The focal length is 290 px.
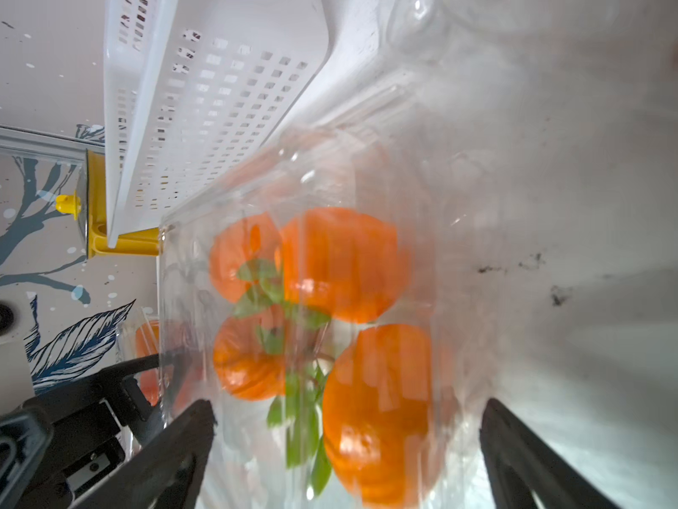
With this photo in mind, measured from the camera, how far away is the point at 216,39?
149 mm

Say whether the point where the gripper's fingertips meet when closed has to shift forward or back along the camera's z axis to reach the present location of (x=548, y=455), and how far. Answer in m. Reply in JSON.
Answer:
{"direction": "back", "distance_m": 0.026}

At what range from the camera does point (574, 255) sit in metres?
0.100

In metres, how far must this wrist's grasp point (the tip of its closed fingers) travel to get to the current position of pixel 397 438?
0.020

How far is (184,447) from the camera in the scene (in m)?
0.081

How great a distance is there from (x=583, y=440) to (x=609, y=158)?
0.091m

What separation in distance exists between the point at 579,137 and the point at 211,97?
19.5 centimetres

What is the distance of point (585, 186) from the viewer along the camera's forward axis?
0.319ft

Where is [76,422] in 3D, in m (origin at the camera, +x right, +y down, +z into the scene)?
(-0.186, 0.111, 0.209)

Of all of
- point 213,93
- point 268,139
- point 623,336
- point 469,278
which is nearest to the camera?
point 623,336

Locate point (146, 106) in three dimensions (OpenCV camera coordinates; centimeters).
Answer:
(-10.5, -7.5, 15.8)

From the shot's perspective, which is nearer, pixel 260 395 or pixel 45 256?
pixel 260 395

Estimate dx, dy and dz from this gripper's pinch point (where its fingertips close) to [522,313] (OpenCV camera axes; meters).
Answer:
(0.070, -0.028, 0.017)

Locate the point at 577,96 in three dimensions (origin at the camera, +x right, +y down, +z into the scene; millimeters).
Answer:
(85, -52, 98)

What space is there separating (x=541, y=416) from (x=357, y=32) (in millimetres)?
214

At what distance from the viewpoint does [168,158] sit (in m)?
0.223

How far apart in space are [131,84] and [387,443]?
1.639 feet

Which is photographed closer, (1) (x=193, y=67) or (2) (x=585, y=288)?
(2) (x=585, y=288)

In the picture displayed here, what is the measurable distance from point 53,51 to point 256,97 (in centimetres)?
46.7

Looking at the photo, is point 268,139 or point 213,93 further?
point 268,139

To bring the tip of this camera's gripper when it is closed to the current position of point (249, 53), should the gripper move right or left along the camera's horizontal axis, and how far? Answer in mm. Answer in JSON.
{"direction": "left", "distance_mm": 55}

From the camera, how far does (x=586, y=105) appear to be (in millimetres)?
97

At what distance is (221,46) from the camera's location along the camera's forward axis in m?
0.154

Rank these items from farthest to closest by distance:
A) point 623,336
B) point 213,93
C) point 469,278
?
1. point 213,93
2. point 469,278
3. point 623,336

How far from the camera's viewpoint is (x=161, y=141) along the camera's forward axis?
0.197 metres

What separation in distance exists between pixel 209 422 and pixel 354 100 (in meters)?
0.176

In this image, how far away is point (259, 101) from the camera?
0.208 metres
